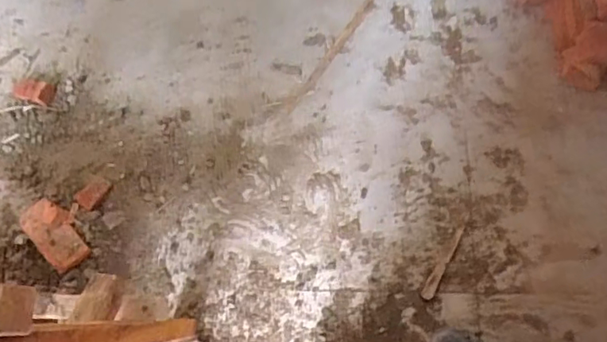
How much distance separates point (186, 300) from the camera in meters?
1.176

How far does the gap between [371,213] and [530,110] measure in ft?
1.476

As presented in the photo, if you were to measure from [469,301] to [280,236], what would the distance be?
0.424 metres

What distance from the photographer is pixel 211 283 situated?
119.4 cm

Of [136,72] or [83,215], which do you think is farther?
[136,72]

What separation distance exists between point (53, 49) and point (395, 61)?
82.6 centimetres

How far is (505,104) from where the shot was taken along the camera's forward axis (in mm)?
1305

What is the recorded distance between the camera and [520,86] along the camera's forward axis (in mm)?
1313

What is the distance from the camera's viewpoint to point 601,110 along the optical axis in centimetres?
127.2

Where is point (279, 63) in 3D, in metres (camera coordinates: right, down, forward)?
(-0.058, -0.259, 1.336)

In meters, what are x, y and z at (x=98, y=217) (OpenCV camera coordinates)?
(-0.445, 0.101, 1.205)

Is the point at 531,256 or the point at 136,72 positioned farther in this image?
the point at 136,72

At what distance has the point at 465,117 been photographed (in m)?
1.301

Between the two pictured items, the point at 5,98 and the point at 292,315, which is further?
the point at 5,98

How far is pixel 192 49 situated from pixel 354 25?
0.402 meters

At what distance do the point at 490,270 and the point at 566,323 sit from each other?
184 mm

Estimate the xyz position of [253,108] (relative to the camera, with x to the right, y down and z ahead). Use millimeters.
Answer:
(-119, -148, 1316)

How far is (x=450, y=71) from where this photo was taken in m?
1.316

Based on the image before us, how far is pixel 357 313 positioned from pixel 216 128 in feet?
1.716

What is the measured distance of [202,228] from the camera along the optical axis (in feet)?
4.045

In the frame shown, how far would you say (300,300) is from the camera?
1.184 meters
